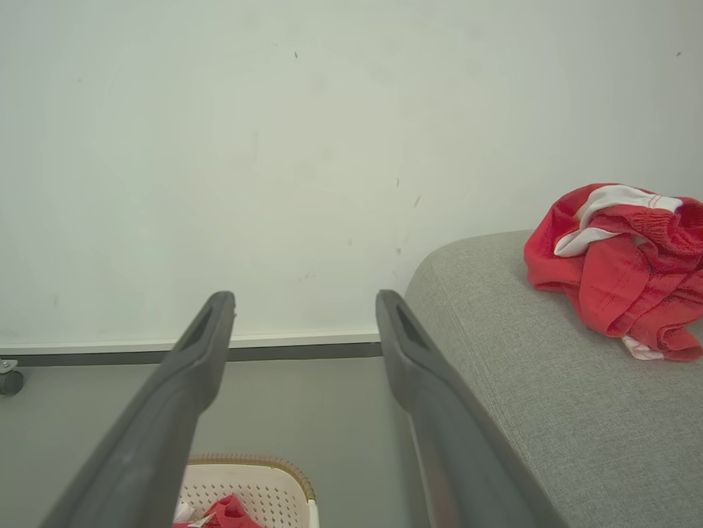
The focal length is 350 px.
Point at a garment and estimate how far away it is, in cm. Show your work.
Position in the image: (630, 250)
Endpoints: (622, 339), (684, 198)
Apparent size = sqrt((684 - 622)^2 + (339 - 198)^2) = 154 px
Physical size ≈ 11.9 cm
Distance from the camera = focal length * physical size / apparent size = 350 * 11.9 / 154 = 27.0 cm
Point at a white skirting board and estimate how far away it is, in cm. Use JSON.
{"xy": [341, 338], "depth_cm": 75.4}
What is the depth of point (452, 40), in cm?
49.3
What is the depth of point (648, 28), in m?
0.46
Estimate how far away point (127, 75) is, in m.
0.55
